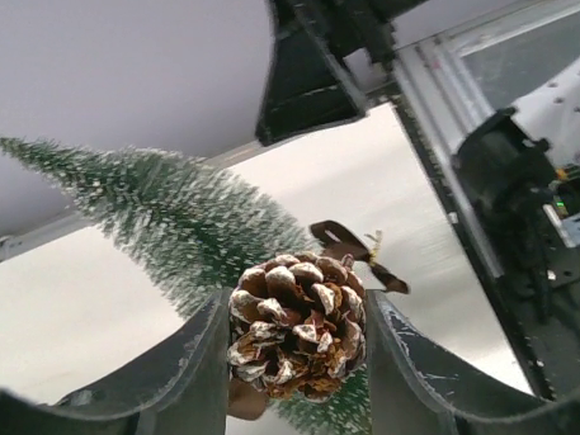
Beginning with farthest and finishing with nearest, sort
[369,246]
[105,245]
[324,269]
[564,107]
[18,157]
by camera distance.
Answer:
[105,245]
[369,246]
[564,107]
[18,157]
[324,269]

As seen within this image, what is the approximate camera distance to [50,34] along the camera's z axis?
611mm

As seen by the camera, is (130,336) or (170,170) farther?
(130,336)

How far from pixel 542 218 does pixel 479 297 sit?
109 mm

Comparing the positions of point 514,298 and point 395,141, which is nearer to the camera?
point 514,298

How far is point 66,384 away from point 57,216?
12.11 inches

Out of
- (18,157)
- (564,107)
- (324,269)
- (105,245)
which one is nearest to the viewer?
(324,269)

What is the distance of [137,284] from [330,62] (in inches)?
19.75

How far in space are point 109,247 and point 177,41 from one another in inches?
12.02

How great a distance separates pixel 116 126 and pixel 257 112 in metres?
0.207

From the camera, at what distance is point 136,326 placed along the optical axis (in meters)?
0.648

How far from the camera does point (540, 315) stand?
49.4 centimetres

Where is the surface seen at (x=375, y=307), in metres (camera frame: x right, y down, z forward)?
(0.022, 0.023, 0.126)

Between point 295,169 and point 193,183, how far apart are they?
0.414 metres

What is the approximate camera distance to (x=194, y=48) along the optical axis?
66.4 centimetres

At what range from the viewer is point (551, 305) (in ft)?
1.623

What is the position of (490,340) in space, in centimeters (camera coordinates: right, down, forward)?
(21.0, 12.9, 50.4)

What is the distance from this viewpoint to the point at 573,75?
1.396ft

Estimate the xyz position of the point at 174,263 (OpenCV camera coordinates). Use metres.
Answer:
(-0.068, 0.027, 0.292)

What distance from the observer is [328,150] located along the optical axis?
694 millimetres

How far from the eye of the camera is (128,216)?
0.922ft

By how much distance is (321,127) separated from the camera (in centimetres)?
31.0

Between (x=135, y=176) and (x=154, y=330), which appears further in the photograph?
(x=154, y=330)
